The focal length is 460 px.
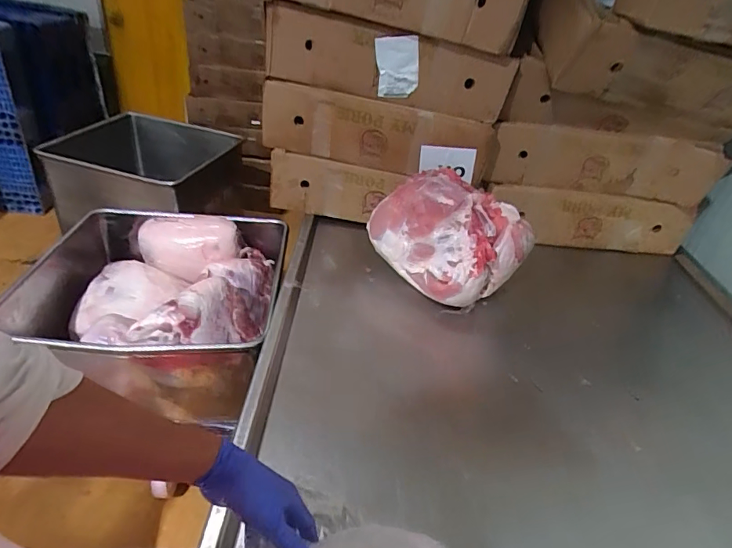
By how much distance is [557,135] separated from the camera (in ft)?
3.759

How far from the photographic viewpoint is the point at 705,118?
1.006 m

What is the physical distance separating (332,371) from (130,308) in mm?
624

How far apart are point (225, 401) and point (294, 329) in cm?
28.7

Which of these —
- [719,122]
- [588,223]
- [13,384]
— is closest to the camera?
[13,384]

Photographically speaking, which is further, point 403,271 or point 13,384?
point 403,271

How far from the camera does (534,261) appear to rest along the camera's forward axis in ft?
4.485

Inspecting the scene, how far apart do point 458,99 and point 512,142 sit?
179 mm

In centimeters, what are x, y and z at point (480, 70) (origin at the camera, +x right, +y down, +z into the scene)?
(25.9, -46.1, 103.9)

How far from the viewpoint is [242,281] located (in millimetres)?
1388

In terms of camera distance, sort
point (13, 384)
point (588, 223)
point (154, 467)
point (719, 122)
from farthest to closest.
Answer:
point (588, 223) > point (719, 122) > point (154, 467) > point (13, 384)

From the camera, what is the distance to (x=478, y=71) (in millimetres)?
1040

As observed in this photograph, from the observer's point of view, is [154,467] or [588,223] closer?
[154,467]

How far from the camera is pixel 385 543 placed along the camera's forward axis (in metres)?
0.487

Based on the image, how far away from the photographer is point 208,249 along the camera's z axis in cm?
148.8

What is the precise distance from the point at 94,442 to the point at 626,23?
1.094 m

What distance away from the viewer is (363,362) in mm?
1291

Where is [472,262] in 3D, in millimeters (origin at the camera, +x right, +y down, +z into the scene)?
(220, -23, 943)

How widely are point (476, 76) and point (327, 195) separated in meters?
0.478

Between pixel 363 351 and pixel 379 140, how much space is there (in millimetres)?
572

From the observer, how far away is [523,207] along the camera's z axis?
4.255 feet

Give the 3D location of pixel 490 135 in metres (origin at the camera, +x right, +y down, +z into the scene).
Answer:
(0.298, -0.334, 1.101)

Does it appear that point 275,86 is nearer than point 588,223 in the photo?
Yes
